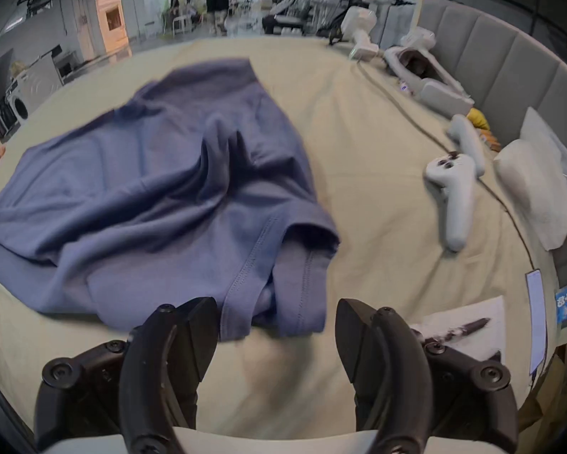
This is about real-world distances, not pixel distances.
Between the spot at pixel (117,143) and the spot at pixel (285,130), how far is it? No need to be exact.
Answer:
9 inches
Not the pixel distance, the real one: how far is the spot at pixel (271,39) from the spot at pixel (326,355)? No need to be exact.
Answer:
33 inches
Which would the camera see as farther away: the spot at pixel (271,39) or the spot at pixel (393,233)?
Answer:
The spot at pixel (271,39)
